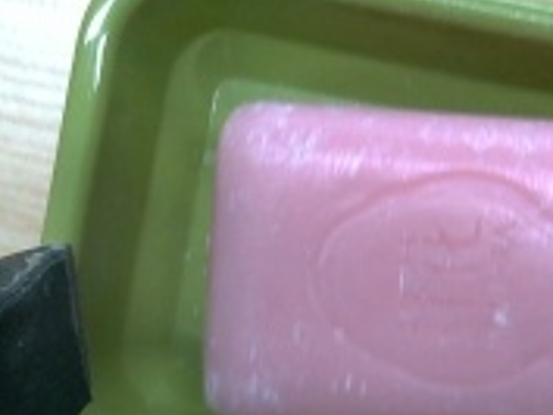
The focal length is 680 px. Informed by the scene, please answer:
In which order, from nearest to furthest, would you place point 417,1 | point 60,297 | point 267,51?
point 60,297
point 417,1
point 267,51

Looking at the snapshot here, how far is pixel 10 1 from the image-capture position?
156mm

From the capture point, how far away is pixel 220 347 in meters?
0.10

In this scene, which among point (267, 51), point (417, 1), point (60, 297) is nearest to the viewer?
point (60, 297)

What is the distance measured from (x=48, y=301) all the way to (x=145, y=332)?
5.1 cm

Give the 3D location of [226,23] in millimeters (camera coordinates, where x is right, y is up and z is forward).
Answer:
(-8, 33, 126)

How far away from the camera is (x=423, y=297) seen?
0.302 ft

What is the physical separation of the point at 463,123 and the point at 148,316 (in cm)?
7.0

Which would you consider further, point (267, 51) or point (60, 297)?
point (267, 51)

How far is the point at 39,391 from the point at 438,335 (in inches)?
2.00

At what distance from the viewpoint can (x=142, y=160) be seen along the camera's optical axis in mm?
127

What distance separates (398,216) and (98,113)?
5.2cm

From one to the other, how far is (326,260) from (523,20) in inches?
1.94

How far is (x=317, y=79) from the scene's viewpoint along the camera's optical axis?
13.3 cm

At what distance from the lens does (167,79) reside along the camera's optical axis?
0.427 feet

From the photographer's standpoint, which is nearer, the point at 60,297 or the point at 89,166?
the point at 60,297

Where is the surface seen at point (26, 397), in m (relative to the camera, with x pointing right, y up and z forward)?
(-0.027, -0.021, 0.076)

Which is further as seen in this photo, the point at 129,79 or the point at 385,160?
the point at 129,79

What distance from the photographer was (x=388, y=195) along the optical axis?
0.09 meters

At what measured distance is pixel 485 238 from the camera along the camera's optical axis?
91mm

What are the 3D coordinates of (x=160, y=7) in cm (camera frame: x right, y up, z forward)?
(-1.8, 3.3, 11.7)

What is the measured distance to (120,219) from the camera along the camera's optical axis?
12.2 centimetres
